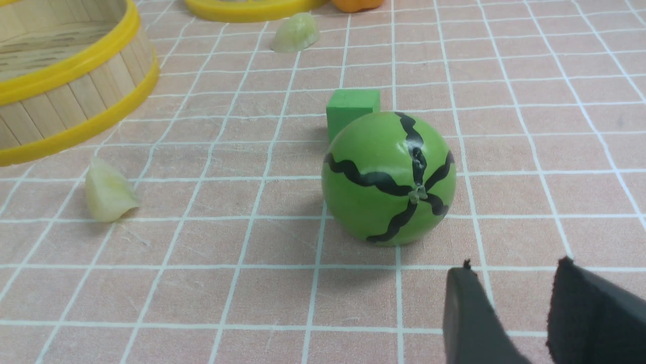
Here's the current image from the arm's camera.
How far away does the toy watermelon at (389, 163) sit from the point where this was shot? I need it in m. The camera is 0.234 m from the toy watermelon at (389, 163).
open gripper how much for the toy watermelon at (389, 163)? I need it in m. Around 0.074 m, I'd say.
